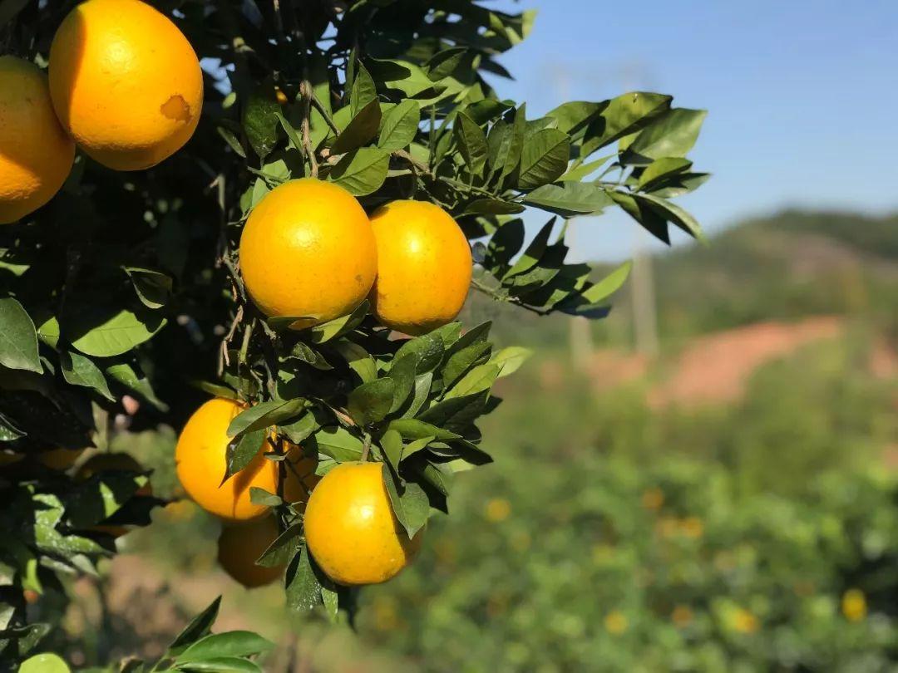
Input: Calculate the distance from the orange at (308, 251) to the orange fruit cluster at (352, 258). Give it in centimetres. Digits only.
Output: 2.5
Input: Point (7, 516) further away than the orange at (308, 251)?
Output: Yes
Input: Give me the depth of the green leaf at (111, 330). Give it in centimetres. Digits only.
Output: 74.6
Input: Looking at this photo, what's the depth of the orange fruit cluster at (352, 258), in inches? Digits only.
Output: 26.1
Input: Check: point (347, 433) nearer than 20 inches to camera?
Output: No
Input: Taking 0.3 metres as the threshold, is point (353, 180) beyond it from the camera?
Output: Yes
